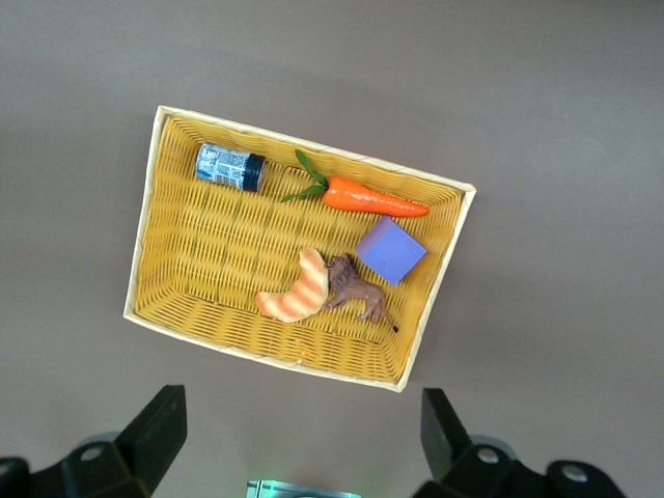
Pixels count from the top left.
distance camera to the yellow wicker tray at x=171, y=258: 560mm
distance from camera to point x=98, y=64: 511mm
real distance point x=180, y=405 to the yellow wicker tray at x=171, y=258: 452mm
